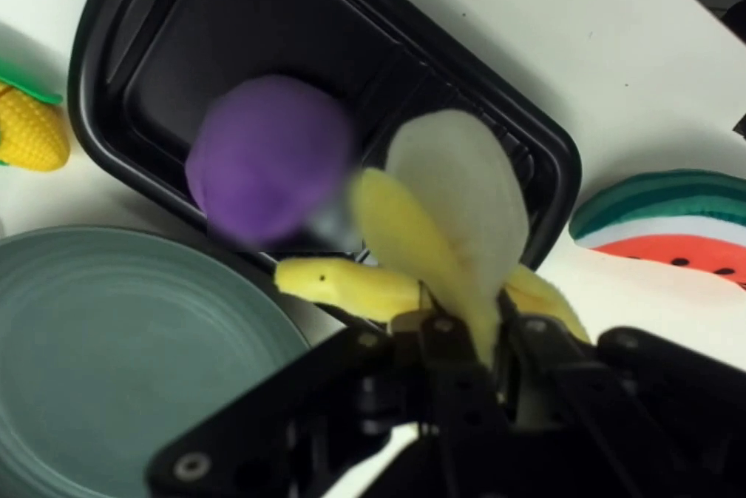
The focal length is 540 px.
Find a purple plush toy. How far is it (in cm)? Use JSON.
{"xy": [270, 160], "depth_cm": 23.8}
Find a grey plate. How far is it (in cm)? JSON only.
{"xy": [89, 336], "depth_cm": 33.7}
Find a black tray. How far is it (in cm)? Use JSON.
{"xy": [191, 27], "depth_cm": 26.9}
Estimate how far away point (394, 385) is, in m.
0.12
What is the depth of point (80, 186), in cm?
30.4
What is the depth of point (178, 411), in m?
0.36
